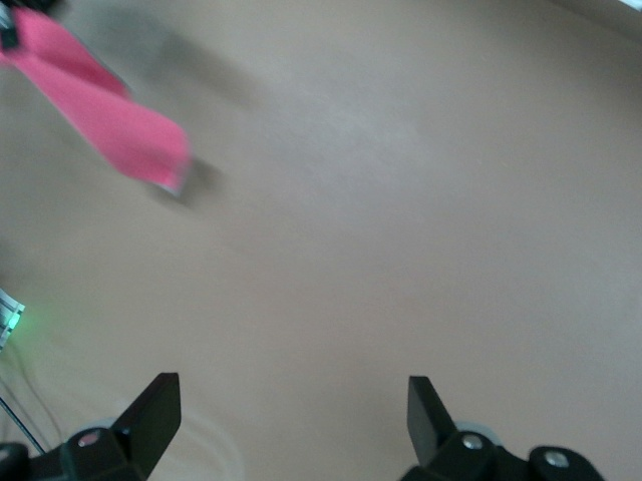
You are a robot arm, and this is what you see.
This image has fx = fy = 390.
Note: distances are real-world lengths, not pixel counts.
Going straight from the spot at (170, 235) to the spot at (218, 372) covers 24.9 cm.
The straight-line distance between the spot at (273, 155) and the spot at (87, 454) is 58.1 cm.
Along the camera's viewing axis, the spot at (439, 248) is 60.5 cm out.
Measured from the camera, the spot at (29, 377) is 71.7 cm away.
In the real scene, the spot at (439, 248) and the spot at (29, 377) are separated by 77.7 cm, point to point.
When the spot at (87, 454) and the spot at (218, 372) are compared by camera distance, the farther is the spot at (218, 372).
